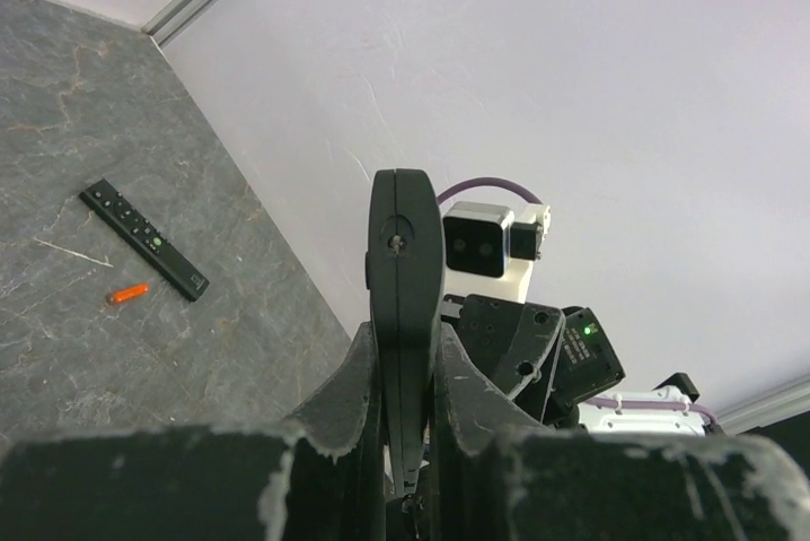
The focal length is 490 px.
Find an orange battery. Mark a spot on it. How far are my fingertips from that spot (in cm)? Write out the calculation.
Where the fingertips would meet: pixel (409, 332), depth ≈ 14.9 cm
Orange battery: pixel (128, 294), depth ≈ 45.7 cm
Forward = object depth − fingertip depth = 45.7 − 14.9 = 30.8 cm
Right of the fingertips ≈ -27.0 cm
Down from the fingertips ≈ 0.3 cm
Distance = √(forward² + right² + down²) = √(30.8² + (-27.0)² + 0.3²) = 41.0 cm
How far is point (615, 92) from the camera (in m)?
0.709
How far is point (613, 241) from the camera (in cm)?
76.2
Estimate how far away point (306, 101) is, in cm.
78.2
